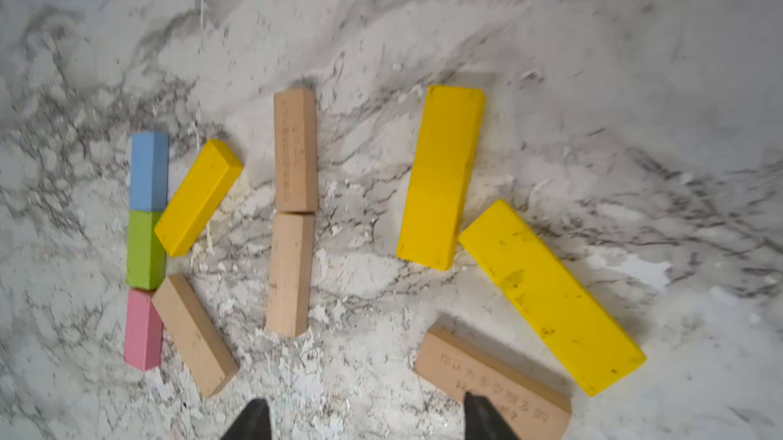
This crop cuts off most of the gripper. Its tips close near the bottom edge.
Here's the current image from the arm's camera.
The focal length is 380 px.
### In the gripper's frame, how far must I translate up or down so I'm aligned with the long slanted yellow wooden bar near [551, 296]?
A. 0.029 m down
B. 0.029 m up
A

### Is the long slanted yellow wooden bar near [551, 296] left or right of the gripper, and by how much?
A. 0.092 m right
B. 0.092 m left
A

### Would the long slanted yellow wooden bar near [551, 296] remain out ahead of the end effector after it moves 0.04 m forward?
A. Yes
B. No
A

